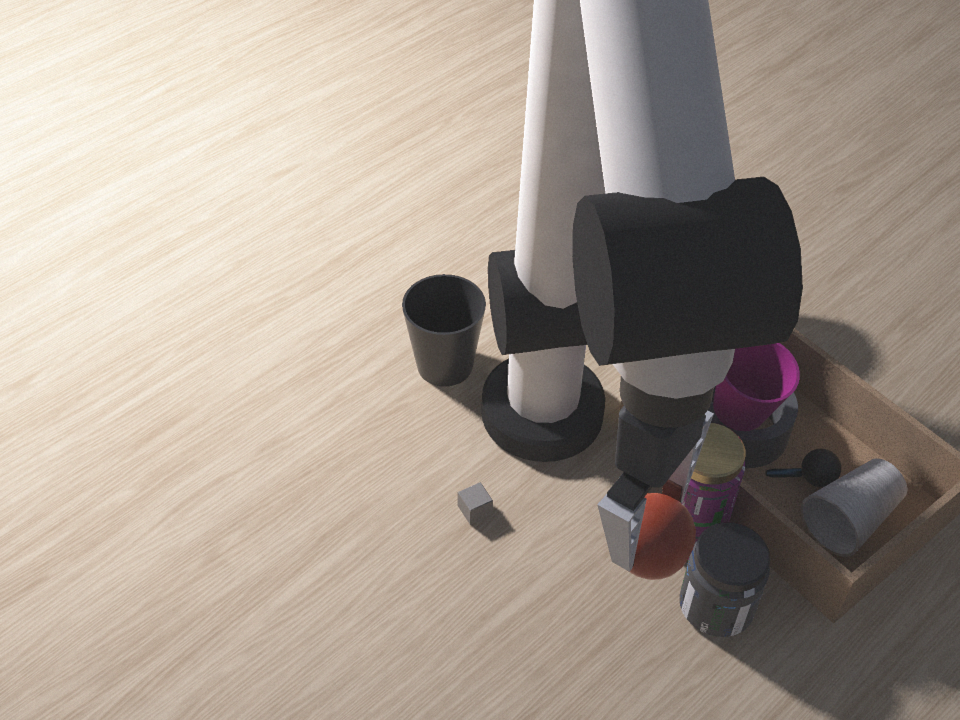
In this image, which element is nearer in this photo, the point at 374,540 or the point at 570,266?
the point at 570,266

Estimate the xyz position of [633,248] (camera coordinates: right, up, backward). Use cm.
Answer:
(8.5, 6.2, -66.2)

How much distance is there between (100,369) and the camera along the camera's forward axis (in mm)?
1346

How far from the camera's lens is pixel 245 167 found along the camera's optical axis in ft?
5.178

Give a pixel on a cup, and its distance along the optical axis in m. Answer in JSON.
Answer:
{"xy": [444, 314], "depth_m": 1.343}

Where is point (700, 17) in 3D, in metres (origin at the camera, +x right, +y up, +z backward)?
(0.130, 0.202, -0.708)

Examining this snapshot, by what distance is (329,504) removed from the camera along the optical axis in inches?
48.41

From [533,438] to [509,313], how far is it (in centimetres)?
18.0

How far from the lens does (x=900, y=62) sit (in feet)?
5.745

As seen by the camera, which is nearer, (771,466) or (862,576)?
(862,576)

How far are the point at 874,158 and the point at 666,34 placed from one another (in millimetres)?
1006

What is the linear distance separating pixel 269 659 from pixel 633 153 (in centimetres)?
64.5

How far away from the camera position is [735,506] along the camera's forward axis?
1184 millimetres

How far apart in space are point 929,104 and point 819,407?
0.610 m

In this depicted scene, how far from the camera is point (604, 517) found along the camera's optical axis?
82.6cm

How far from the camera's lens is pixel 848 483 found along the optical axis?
1.173 meters

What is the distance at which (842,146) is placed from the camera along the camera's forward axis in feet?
5.321

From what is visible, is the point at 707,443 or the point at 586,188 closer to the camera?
the point at 586,188
